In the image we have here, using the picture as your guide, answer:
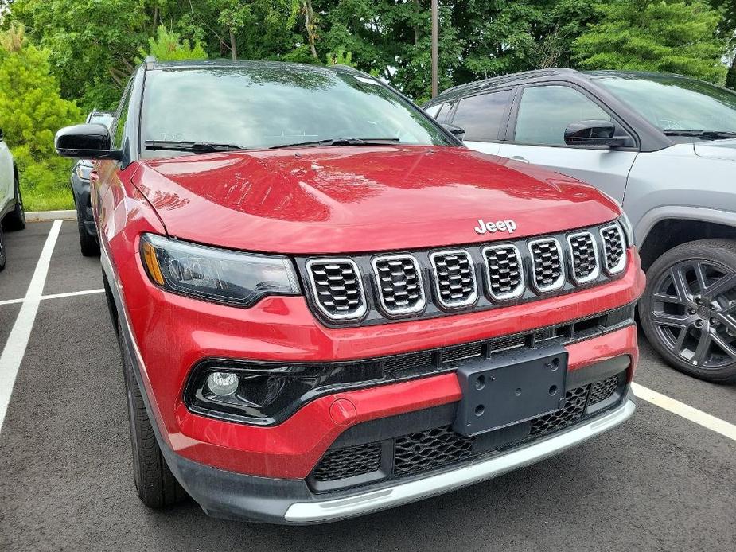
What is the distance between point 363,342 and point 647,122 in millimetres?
2912

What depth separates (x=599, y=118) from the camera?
3.75 m

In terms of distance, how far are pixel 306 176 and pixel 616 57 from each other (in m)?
20.5

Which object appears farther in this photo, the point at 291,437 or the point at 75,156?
the point at 75,156

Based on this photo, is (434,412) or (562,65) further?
(562,65)

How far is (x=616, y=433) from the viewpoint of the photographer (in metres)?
2.62

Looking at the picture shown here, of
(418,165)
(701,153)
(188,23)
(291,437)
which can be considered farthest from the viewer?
(188,23)

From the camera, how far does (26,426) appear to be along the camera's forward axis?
2734mm

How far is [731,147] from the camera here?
3.10 meters

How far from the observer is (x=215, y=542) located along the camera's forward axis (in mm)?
1938

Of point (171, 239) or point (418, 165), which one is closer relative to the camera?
point (171, 239)

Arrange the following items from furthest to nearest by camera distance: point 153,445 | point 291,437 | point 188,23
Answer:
point 188,23 > point 153,445 > point 291,437

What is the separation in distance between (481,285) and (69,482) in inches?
73.2

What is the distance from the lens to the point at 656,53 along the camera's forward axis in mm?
18266

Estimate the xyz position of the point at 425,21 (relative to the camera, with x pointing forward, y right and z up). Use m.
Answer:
(23.69, 2.41, 10.70)

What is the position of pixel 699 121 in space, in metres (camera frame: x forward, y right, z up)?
(3.70, 2.18, 1.02)

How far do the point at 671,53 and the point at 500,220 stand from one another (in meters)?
20.7

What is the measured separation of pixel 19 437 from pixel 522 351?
236 cm

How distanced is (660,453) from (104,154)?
2.85 metres

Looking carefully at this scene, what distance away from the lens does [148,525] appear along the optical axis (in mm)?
2020

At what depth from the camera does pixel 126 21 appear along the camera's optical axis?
22.6m

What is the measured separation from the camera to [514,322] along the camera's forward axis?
1.65 metres

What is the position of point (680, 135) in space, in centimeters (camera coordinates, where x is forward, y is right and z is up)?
(349, 194, 87)
